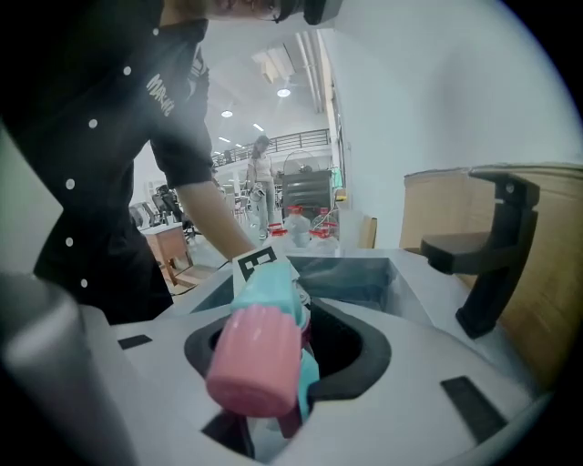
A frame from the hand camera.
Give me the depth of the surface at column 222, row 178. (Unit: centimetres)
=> roughly 590.2 centimetres
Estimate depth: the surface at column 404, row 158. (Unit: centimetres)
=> roughly 39.9 centimetres
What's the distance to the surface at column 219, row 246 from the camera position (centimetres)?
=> roughly 29.0 centimetres
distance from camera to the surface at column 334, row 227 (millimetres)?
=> roughly 929 millimetres
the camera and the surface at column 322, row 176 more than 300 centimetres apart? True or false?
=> false
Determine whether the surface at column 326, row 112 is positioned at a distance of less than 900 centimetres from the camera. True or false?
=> true
